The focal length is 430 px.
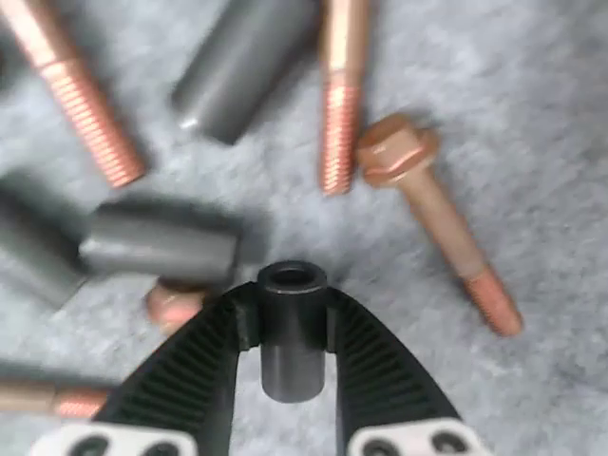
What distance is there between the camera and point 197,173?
111mm

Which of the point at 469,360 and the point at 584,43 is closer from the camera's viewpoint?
the point at 584,43

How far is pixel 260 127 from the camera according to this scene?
108mm

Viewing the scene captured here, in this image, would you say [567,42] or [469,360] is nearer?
[567,42]

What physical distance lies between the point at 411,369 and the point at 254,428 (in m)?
0.079

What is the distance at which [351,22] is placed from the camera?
0.296ft

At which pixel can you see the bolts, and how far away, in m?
(432, 218), 0.108 m

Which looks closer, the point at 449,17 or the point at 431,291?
the point at 449,17

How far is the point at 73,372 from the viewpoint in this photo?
13.5cm

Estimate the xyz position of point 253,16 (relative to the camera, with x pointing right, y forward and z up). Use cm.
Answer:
(-1.2, 8.5, 4.2)

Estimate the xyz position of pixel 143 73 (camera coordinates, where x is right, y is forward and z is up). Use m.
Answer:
(-0.040, 0.101, 0.036)

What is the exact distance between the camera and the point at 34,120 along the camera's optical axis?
104 millimetres

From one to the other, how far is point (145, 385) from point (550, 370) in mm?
126

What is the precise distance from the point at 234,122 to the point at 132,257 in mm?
42

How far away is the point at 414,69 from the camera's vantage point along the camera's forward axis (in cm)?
10.4

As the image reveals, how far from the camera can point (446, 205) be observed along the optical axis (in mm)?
107

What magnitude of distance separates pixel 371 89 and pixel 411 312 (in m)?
0.067

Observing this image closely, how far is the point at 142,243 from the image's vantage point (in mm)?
102
